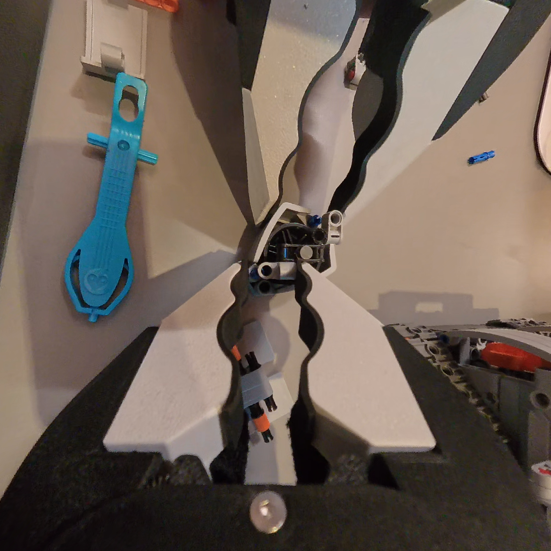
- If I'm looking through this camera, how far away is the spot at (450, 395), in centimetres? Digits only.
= 7.2
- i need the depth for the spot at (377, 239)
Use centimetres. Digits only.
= 20.5
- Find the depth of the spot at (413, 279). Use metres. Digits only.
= 0.216
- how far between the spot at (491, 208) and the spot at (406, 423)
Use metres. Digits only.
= 0.247
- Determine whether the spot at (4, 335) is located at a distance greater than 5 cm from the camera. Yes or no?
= yes
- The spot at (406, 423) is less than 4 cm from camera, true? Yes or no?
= no
